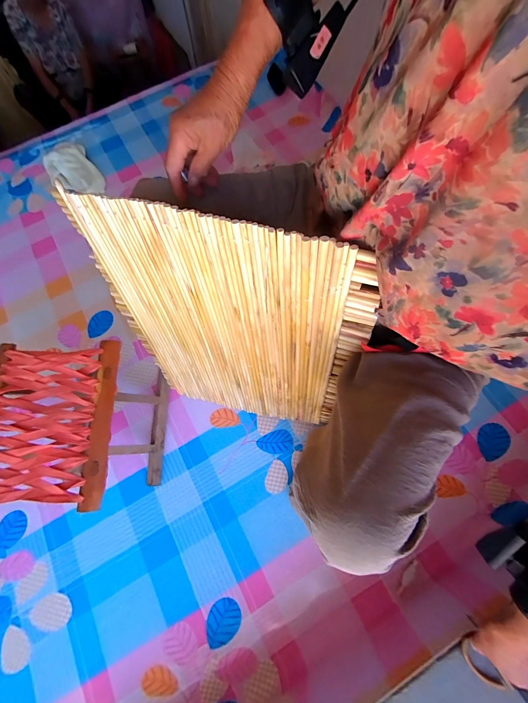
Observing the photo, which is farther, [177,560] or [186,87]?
[186,87]

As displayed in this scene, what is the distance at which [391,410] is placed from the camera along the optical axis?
28.9 centimetres

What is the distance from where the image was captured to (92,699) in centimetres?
51.6

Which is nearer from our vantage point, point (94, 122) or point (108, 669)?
point (108, 669)

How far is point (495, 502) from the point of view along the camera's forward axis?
23.77 inches

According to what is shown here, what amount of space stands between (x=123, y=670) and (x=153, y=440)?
434 millimetres

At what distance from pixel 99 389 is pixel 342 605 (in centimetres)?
67.5

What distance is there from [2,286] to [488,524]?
144.4 cm

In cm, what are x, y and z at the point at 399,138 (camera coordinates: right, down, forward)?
(9.1, -14.3, 17.9)

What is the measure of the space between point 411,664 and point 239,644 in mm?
327

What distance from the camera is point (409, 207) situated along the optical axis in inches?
8.03

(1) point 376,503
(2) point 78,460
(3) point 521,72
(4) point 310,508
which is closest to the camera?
(3) point 521,72

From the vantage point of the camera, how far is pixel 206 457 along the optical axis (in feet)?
2.173

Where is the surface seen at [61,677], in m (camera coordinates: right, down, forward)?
(-0.401, 0.648, 0.529)

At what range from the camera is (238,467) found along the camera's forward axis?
65.2 cm

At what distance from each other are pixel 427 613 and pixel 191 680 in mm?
477

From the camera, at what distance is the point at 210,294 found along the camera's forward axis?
1.273 feet

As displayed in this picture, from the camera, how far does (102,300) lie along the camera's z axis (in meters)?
0.791

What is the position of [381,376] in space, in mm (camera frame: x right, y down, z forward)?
(142, 30, 322)

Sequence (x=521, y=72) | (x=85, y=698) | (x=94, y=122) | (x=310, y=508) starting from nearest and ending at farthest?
(x=521, y=72) → (x=310, y=508) → (x=85, y=698) → (x=94, y=122)

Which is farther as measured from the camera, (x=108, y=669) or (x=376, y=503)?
(x=108, y=669)

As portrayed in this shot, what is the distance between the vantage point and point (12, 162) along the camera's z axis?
0.933m
